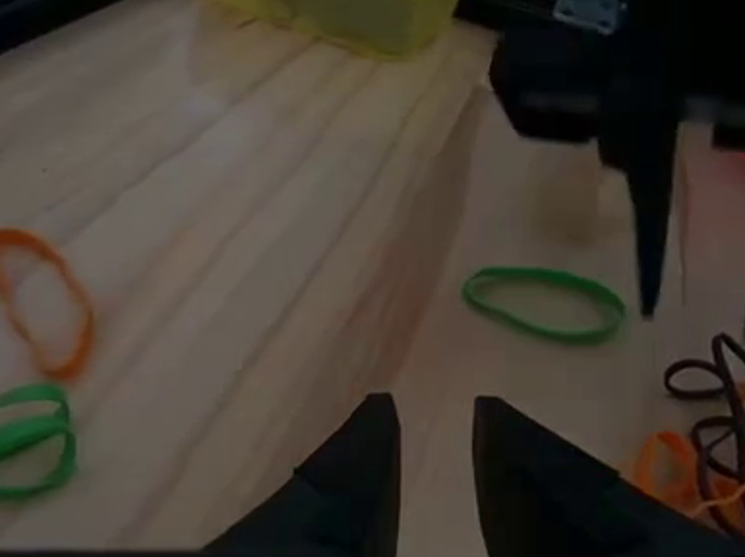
The lateral offset of the yellow basket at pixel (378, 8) from the gripper fingertips is 0.016 m left.
Counting only the direction the gripper points, the yellow basket is ahead of the jaw tips by 0.357 m.
The gripper's vertical error to the yellow basket, expressed in its own frame, is 0.108 m up.
